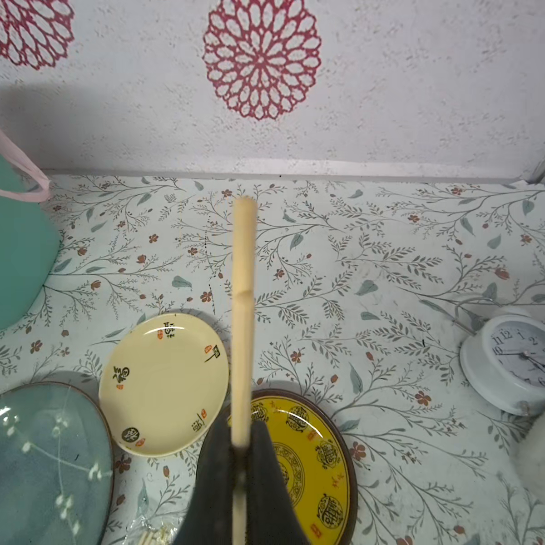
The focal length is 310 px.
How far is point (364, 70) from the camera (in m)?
0.452
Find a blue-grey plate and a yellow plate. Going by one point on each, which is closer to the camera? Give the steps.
Blue-grey plate: pixel (14, 483), depth ~ 31.9 cm
Yellow plate: pixel (163, 387), depth ~ 36.5 cm
Depths: 31.9 < 36.5
Closer to the camera: blue-grey plate
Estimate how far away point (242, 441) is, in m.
0.082
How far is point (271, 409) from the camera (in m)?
0.333
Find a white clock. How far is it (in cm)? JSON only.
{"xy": [520, 366], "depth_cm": 30.4}
